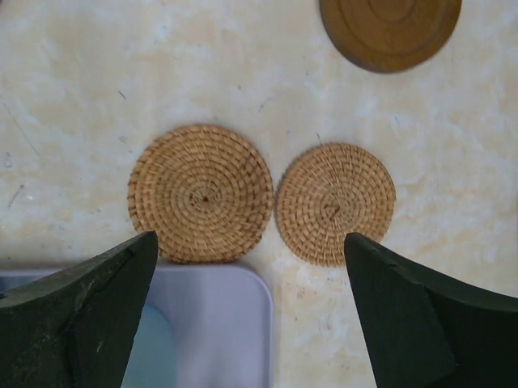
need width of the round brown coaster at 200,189 10.6 cm.
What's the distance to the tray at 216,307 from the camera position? 24.9 cm.
